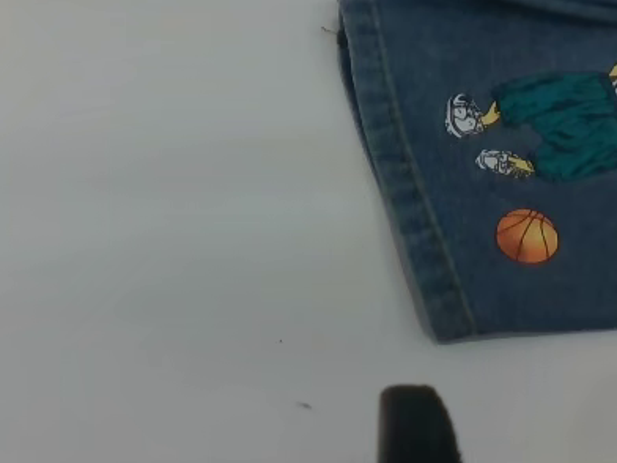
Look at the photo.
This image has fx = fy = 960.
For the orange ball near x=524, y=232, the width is 2.6cm.
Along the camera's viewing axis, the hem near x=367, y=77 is 46.1cm out.
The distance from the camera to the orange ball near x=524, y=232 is 42.0cm.
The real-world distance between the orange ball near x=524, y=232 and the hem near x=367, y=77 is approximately 10.6cm.
